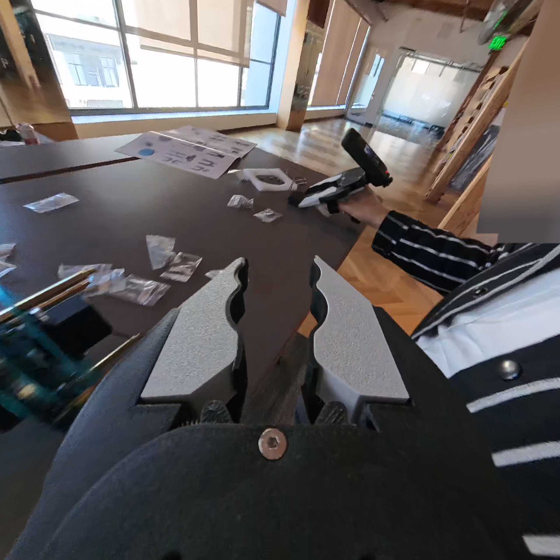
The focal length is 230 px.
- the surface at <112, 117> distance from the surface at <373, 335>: 4.319m
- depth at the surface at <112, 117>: 3.084m
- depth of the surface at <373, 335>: 0.081m
